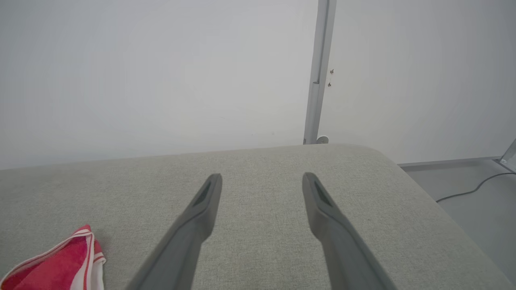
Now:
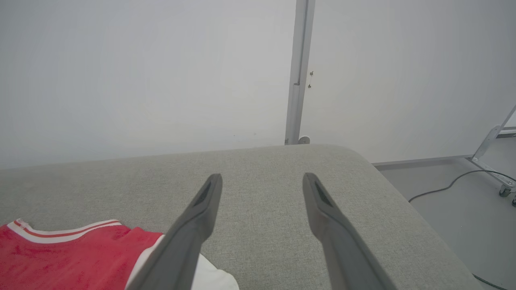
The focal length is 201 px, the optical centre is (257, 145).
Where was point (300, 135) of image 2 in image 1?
[319, 135]
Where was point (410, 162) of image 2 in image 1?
[434, 164]
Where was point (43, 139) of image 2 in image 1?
[69, 138]
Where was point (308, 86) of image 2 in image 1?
[328, 84]
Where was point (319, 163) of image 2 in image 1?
[342, 163]
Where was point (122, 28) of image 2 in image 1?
[145, 29]
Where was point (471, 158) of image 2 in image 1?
[499, 160]
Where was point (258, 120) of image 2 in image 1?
[276, 119]
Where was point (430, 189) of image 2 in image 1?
[456, 192]
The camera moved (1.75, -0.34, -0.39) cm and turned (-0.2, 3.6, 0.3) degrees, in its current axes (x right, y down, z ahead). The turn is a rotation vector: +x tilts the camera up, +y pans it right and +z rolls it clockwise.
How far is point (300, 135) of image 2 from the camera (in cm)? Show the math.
In image 1: (319, 135)
Lens distortion: small
Without the rotation = (319, 135) rotated by (0.2, -3.6, -0.3) degrees = (305, 134)
Shift in x = 305 − 300 = 5 px, too small to triangulate
Estimated depth ≈ 74.9 cm
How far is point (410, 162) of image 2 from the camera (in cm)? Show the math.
In image 1: (434, 164)
Lens distortion: small
Without the rotation = (434, 164) rotated by (0.2, -3.6, -0.3) degrees = (413, 162)
Shift in x = 413 − 410 = 3 px, too small to triangulate
Estimated depth ≈ 88.6 cm
